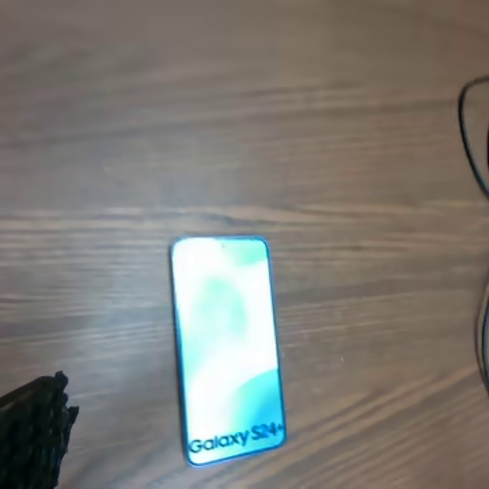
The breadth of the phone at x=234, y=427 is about 75 mm.
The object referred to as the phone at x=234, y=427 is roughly 159 mm long.
